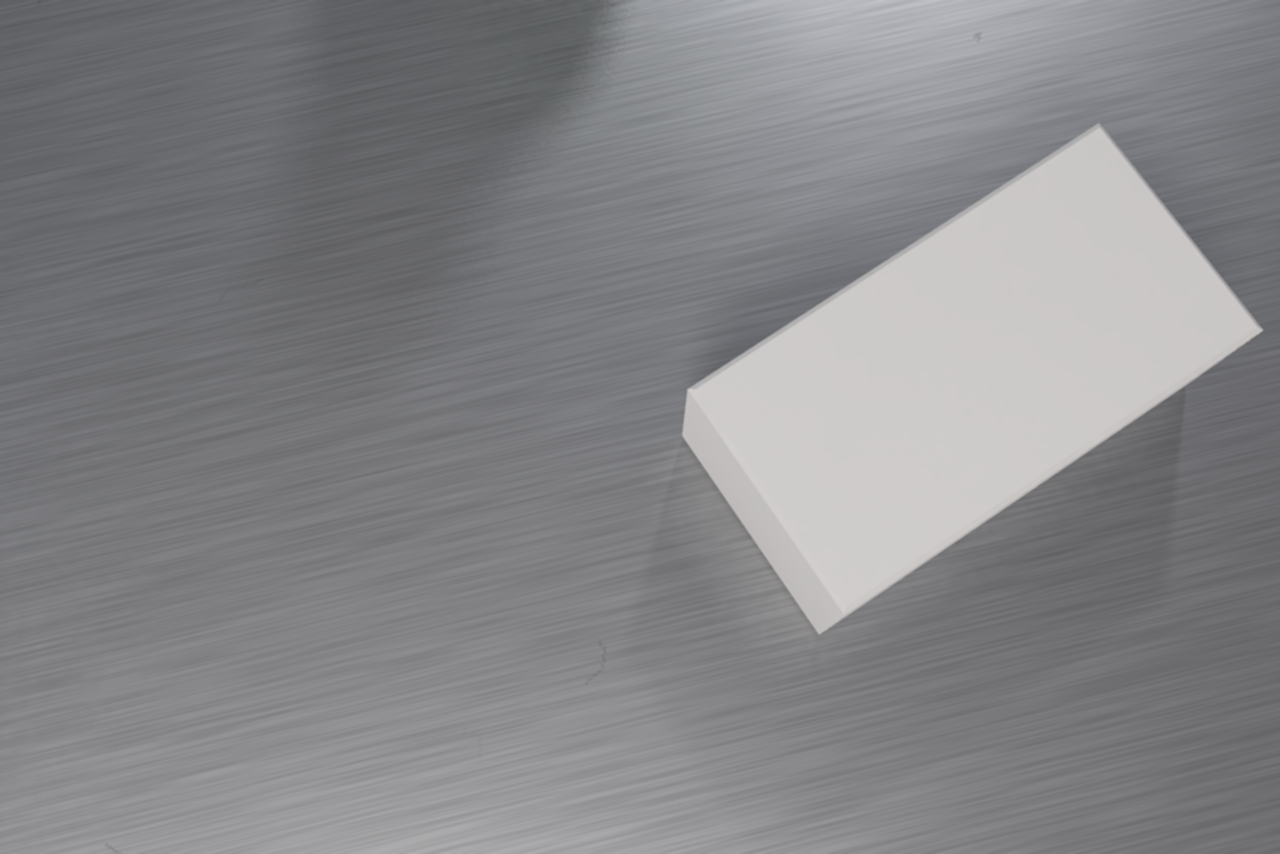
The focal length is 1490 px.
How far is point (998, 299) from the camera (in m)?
0.22
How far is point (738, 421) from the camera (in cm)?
21.2
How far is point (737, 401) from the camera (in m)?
0.21
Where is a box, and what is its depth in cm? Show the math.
Pixel: (960, 375)
Endpoints: (741, 520), (1177, 223)
Size in the image = √((1177 − 741)² + (520 − 223)²) = 528 px
Physical size ≈ 7.8 cm
Depth = focal length × physical size / size in the image = 1490 × 7.8 / 528 = 22.0 cm
